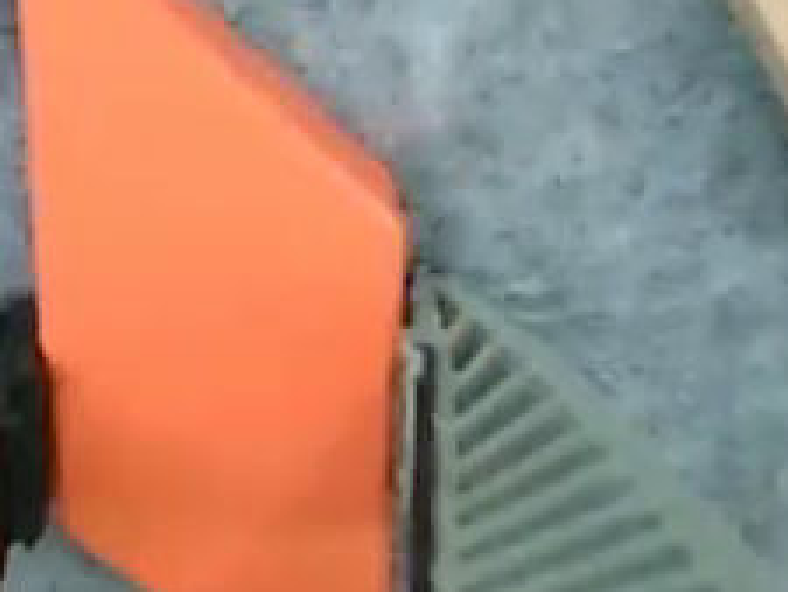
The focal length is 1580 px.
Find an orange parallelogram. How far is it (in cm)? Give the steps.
Position in the image: (218, 236)
Opposite edges: (41, 314), (401, 289)
Size in the image = √((401 − 41)² + (314 − 289)²) = 361 px
Actual size ≈ 2.8 cm
Depth = focal length × actual size ÷ size in the image = 1580 × 2.8 ÷ 361 = 12.3 cm
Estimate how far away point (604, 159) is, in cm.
12.8
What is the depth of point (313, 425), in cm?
12.3
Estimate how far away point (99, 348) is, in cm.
12.4
